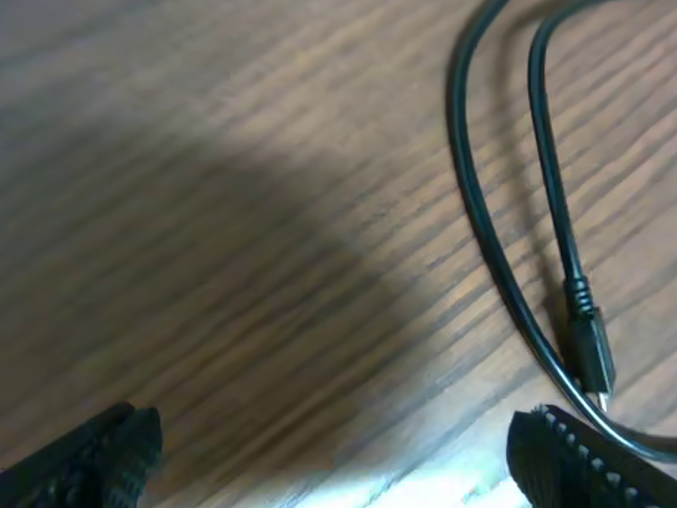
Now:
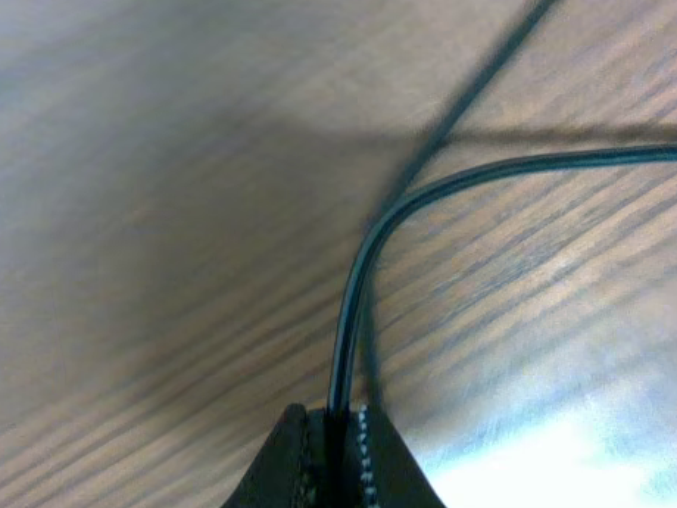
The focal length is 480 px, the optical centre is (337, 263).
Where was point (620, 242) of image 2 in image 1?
[581, 215]
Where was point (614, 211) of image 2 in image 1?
[575, 187]
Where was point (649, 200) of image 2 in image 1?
[601, 178]
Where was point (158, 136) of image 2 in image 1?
[110, 103]
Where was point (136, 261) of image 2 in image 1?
[89, 250]
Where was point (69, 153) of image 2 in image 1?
out of view
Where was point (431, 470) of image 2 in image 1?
[437, 448]
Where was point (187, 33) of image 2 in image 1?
out of view
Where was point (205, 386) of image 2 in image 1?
[186, 391]
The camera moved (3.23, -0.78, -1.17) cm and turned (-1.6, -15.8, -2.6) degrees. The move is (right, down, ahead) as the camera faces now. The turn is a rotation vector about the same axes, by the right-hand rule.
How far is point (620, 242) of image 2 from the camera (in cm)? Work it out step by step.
Same point in image 1: (581, 215)
Lens distortion: small
Corrected for the turn = (581, 215) rotated by (1.6, 15.8, 2.6) degrees = (785, 207)
Disparity in x = 785 - 620 = 165 px
Pixels from centre = 785 - 337 = 448 px
Depth = (focal length * move right - pixels from centre * move ahead) / disparity = (480 * 3.23 - 448 * (-1.17)) / 165 = (1550.4 - (-524.16)) / 165 = 2074.56 / 165 = 12.6 cm
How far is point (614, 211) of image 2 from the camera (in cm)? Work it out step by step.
Same point in image 1: (575, 187)
Lens distortion: small
Corrected for the turn = (575, 187) rotated by (1.6, 15.8, 2.6) degrees = (778, 172)
Disparity in x = 778 - 614 = 164 px
Pixels from centre = 778 - 337 = 441 px
Depth = (focal length * move right - pixels from centre * move ahead) / disparity = (480 * 3.23 - 441 * (-1.17)) / 164 = (1550.4 - (-515.97)) / 164 = 2066.37 / 164 = 12.6 cm
